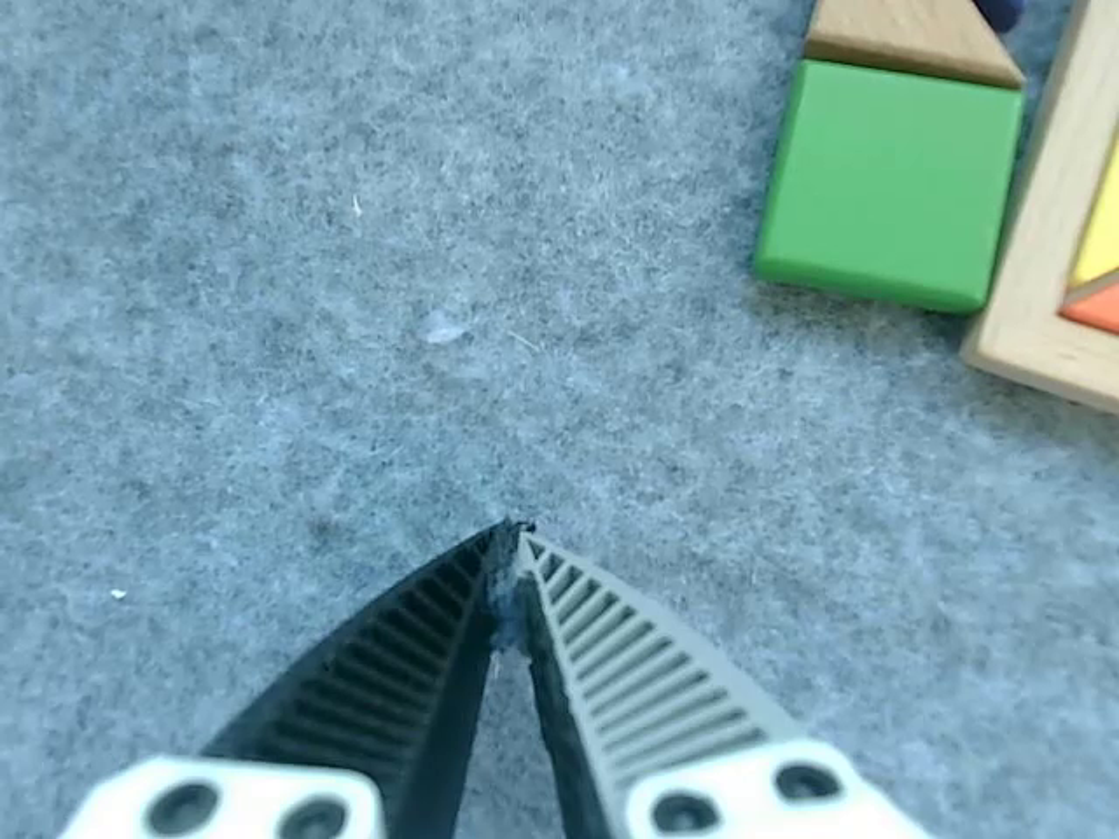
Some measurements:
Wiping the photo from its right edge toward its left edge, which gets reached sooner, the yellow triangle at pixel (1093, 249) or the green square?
The yellow triangle.
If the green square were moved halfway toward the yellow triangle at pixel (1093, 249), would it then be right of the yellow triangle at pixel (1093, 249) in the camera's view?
No.
